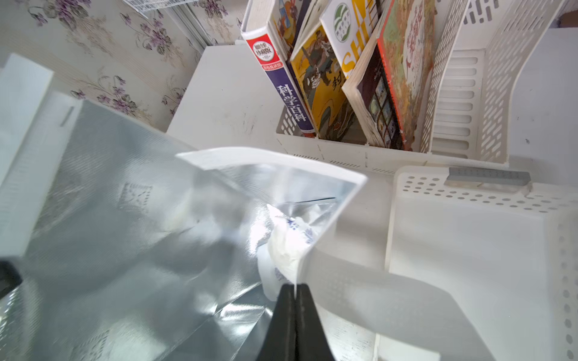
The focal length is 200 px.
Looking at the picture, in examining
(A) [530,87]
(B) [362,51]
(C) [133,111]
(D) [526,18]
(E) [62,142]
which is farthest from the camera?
(C) [133,111]

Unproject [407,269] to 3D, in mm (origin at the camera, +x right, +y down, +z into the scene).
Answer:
(178, 129, 311)

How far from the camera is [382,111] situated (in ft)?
0.900

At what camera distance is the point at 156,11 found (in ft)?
1.869

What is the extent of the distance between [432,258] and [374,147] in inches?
7.07

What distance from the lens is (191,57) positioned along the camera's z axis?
682 mm

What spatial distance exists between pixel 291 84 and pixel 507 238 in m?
0.361

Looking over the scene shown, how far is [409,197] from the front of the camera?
337 millimetres

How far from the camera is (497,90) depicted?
0.299 meters

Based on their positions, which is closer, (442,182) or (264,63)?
(264,63)

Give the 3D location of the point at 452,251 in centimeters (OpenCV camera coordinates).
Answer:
(24.0, 9.9, 30.0)

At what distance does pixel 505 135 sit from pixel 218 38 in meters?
0.768

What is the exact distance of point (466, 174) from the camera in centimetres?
25.7

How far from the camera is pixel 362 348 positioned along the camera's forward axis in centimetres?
29.9

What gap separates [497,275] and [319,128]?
31.2cm

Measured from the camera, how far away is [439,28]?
0.352m

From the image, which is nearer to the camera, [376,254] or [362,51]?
[362,51]
